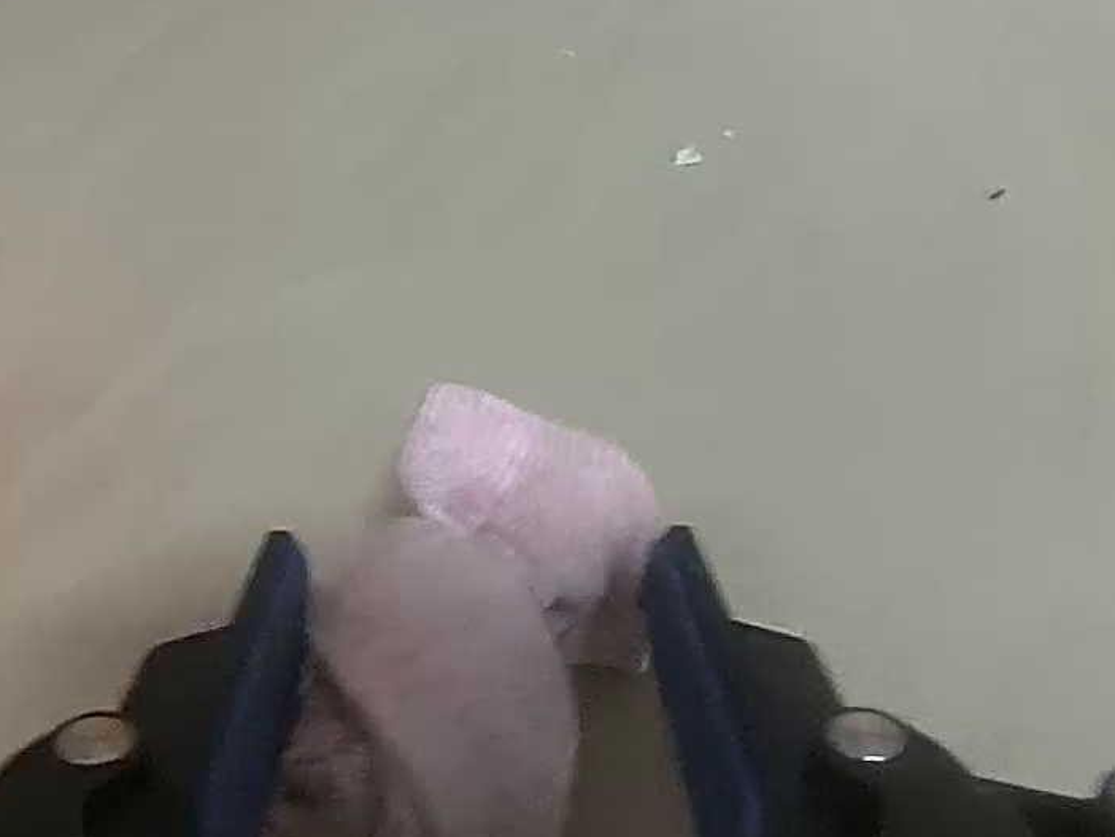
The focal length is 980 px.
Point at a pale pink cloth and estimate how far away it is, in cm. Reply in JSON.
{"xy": [428, 764], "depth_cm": 9.4}
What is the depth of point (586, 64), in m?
0.236
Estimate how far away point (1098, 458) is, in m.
0.139
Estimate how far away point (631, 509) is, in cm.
12.1
